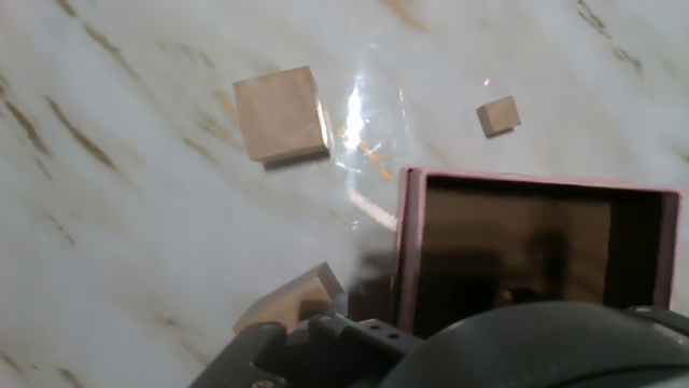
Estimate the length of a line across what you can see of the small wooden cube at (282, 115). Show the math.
True span: about 5.0 cm
Endpoints: (241, 124), (321, 108)
Apparent span = sqrt((321 - 241)^2 + (124 - 108)^2) = 82 px
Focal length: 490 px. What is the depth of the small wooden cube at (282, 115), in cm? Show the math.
Distance from the camera = focal length * true span / apparent span = 490 * 5.0 / 82 = 29.9 cm
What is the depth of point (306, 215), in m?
0.347
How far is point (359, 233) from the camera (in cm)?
34.6
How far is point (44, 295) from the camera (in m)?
0.351
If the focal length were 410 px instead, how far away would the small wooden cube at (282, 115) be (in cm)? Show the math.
Distance from the camera = focal length * true span / apparent span = 410 * 5.0 / 82 = 25.0 cm
